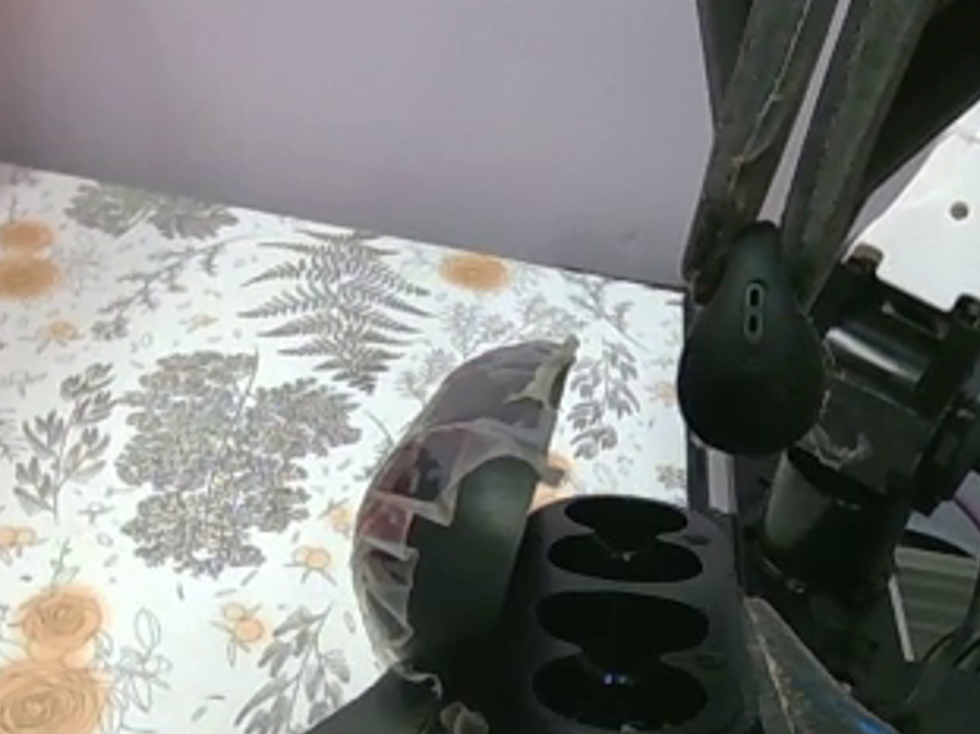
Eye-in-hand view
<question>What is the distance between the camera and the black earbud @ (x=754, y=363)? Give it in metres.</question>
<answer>about 0.127 m</answer>
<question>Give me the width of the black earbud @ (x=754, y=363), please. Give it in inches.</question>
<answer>about 0.6 in</answer>
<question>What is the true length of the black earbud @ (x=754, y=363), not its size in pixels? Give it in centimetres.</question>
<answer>about 2.4 cm</answer>
